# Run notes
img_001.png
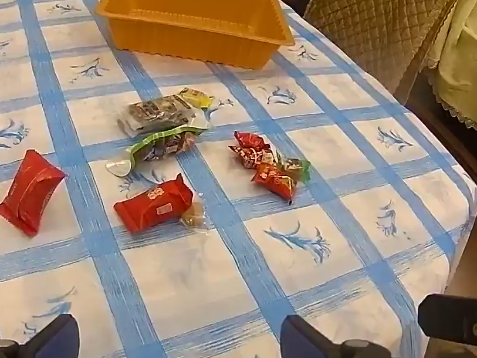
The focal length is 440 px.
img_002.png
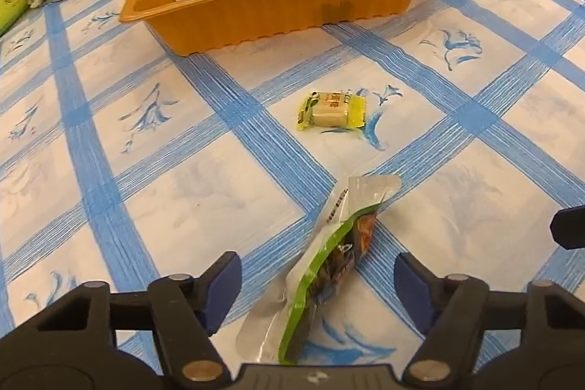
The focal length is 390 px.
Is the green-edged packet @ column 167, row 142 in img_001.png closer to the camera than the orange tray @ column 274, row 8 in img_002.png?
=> no
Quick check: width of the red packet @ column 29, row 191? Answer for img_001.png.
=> 3.6 centimetres
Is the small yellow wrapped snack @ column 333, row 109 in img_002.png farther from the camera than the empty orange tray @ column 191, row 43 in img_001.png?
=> no
